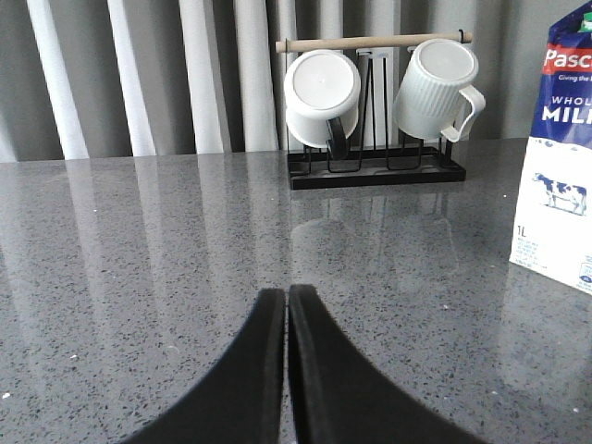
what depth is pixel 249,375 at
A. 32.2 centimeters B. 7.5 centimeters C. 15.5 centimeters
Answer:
B.
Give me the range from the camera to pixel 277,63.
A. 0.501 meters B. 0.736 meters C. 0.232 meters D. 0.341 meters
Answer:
B.
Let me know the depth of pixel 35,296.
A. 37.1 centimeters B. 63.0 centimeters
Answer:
A.
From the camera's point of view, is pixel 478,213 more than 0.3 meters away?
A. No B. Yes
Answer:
B.
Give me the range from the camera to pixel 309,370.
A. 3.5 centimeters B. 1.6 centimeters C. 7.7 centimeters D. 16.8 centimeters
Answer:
C.
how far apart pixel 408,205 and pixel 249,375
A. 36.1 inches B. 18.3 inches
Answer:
B.
